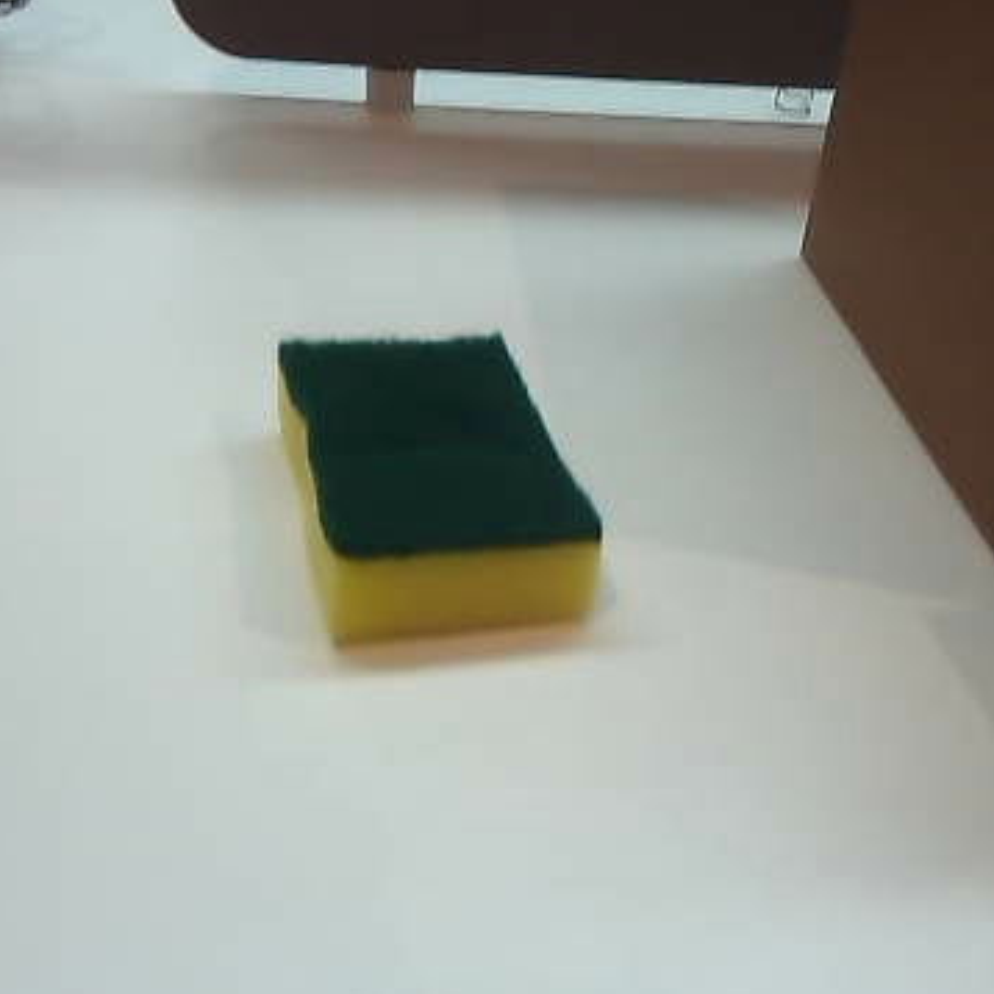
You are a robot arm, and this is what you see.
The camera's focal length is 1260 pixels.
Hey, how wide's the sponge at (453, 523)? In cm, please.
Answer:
About 6.9 cm.
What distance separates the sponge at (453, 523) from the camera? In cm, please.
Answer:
About 31.1 cm.
